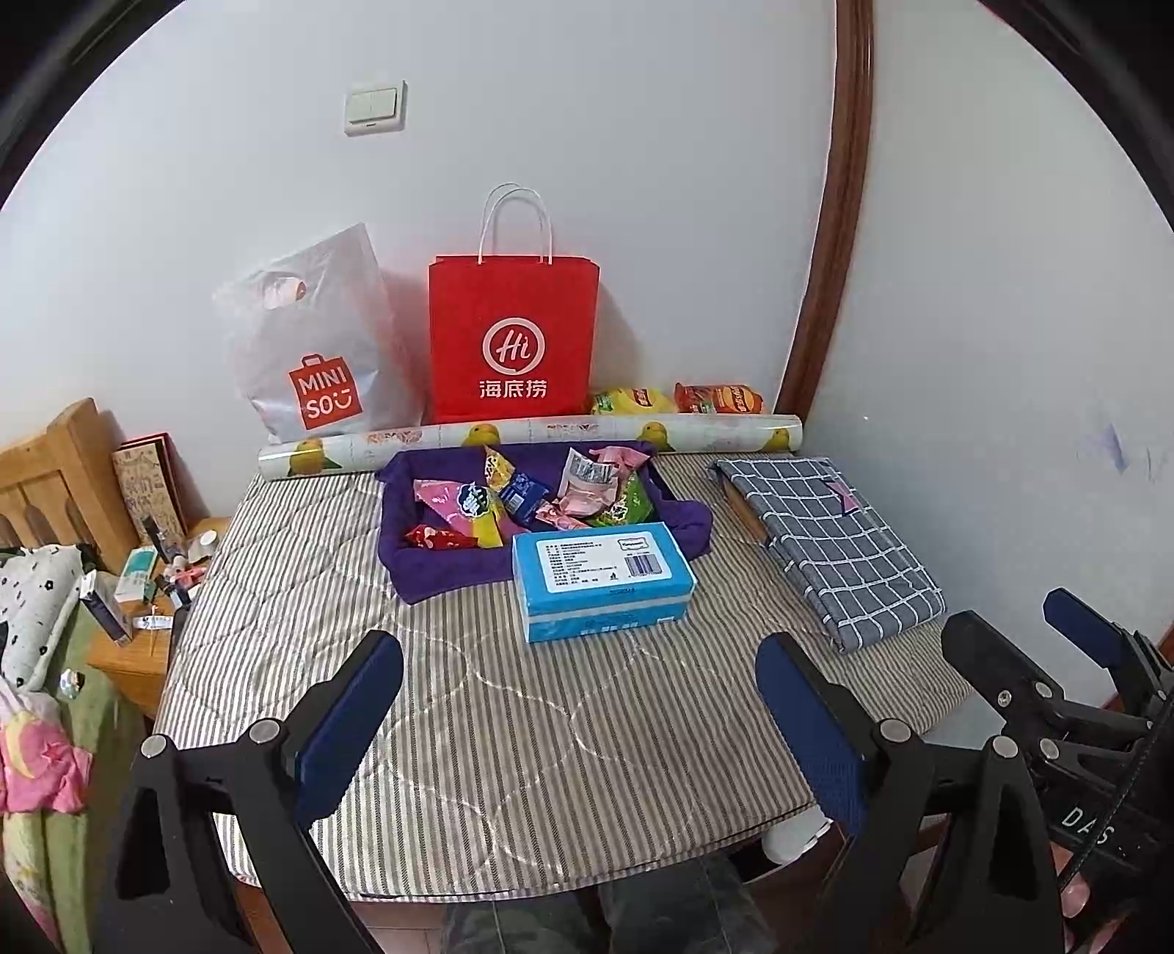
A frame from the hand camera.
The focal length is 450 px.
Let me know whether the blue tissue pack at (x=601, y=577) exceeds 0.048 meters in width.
Yes

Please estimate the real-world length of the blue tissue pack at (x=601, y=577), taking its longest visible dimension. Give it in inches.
6.3 inches

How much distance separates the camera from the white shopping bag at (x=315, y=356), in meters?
0.482 meters

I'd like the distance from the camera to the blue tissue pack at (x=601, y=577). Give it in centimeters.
38.7 centimeters

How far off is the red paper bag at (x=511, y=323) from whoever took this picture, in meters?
0.556 meters

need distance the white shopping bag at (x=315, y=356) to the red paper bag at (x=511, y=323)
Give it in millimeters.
263 millimeters

